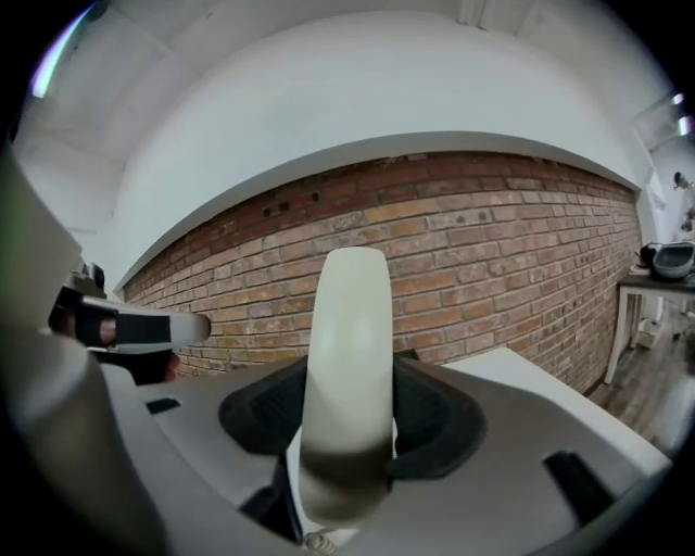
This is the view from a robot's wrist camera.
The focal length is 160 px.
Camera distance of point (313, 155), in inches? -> About 15.0 in.
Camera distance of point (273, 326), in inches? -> About 21.5 in.
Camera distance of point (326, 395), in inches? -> About 2.8 in.
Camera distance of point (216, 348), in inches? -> About 23.7 in.
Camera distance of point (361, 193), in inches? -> About 19.4 in.
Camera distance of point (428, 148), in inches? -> About 15.5 in.
